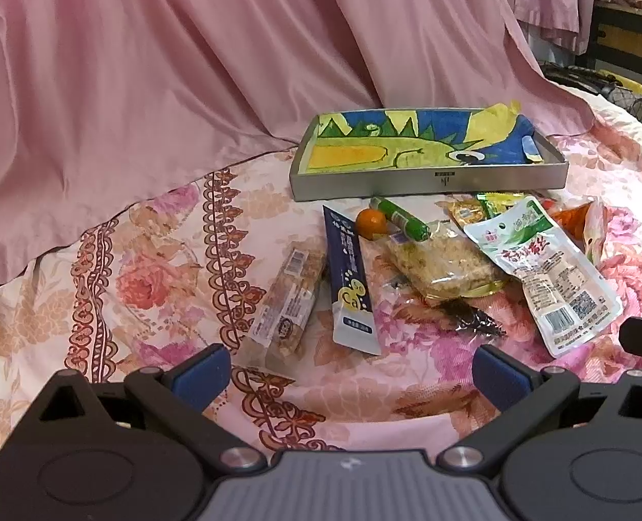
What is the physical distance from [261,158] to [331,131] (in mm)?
136

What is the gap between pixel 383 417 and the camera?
0.765ft

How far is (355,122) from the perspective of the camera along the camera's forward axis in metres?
0.618

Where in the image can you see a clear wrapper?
[471,318]

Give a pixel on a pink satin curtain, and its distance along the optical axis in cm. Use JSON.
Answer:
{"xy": [170, 29], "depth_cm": 49.6}

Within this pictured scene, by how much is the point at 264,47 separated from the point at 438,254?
1.522 ft

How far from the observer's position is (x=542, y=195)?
42.3cm

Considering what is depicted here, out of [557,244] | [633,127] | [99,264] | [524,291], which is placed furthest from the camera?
[633,127]

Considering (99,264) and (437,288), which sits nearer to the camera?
(437,288)

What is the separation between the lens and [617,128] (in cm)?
44.6

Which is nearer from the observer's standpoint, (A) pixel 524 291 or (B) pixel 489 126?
(A) pixel 524 291

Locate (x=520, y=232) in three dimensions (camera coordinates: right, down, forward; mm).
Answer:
(196, -27, 337)

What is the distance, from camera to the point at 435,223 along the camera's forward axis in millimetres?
369

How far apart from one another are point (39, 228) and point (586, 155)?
81.7cm

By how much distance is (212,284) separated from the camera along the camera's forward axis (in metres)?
0.354

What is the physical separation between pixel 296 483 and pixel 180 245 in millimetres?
396

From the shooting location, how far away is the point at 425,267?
1.055ft

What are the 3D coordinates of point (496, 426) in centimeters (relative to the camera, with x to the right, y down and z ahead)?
(3.5, 3.4, 6.5)

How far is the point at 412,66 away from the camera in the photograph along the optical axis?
593 millimetres
